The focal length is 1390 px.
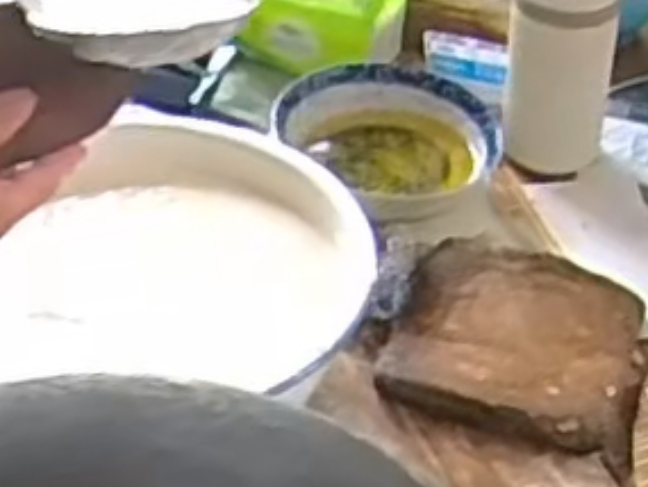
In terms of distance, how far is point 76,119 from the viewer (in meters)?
0.71

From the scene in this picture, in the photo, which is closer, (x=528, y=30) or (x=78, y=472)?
(x=78, y=472)

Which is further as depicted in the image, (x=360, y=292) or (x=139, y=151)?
(x=139, y=151)

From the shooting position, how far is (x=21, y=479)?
61.5 cm

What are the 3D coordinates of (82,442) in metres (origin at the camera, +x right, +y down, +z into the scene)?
(-0.106, 0.088, 0.635)

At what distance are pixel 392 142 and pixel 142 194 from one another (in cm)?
25.0

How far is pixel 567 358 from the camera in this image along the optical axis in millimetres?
869

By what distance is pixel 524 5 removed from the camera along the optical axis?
1023 millimetres

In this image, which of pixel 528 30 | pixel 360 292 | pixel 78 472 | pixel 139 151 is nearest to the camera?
pixel 78 472

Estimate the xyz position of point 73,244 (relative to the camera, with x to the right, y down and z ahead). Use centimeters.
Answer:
(-15.2, 0.0, 86.7)

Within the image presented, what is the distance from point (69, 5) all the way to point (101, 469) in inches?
8.74

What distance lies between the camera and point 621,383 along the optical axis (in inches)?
33.97

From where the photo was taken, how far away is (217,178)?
2.889ft

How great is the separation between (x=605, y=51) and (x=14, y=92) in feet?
1.67

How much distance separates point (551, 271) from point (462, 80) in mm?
264

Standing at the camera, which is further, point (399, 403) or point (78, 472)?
point (399, 403)

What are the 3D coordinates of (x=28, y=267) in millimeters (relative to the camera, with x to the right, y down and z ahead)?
(-177, 14, 857)

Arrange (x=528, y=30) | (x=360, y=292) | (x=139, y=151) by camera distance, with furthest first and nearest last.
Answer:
(x=528, y=30) > (x=139, y=151) > (x=360, y=292)

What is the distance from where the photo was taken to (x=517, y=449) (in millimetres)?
836

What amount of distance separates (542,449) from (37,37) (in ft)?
1.25

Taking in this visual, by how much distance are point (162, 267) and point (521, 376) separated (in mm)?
230

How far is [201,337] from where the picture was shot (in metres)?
0.80

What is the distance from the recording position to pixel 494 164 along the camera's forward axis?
1039mm
